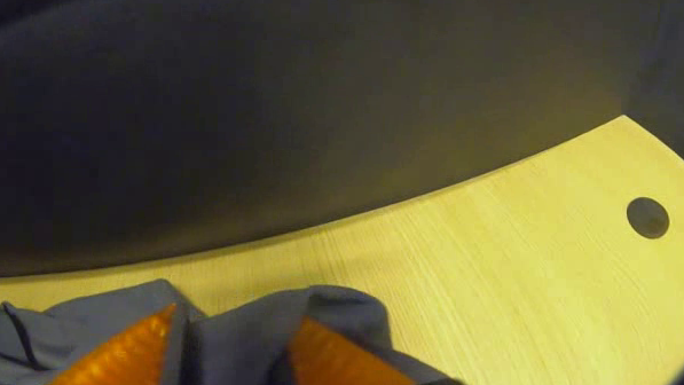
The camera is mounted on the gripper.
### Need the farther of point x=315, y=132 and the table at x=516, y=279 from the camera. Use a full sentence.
Checking point x=315, y=132 against the table at x=516, y=279, the farther from the camera turns out to be the table at x=516, y=279.

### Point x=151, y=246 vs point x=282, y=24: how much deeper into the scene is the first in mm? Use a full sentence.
In this image, point x=151, y=246 is behind point x=282, y=24 by roughly 102 millimeters.

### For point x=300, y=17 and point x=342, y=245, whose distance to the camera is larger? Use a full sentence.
Measured from the camera, the farther of point x=300, y=17 and point x=342, y=245 is point x=342, y=245.

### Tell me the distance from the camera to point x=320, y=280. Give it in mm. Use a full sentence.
The image puts point x=320, y=280 at a depth of 274 millimeters.

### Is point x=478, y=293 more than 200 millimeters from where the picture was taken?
Yes.

